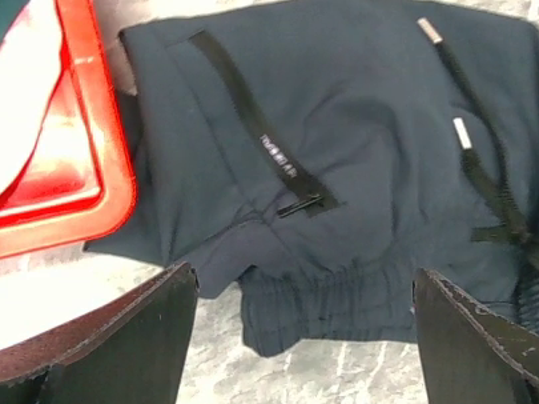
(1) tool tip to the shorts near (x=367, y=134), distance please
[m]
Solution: 0.15
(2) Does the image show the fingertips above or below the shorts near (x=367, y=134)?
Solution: below
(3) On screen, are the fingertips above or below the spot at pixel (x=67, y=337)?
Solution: above
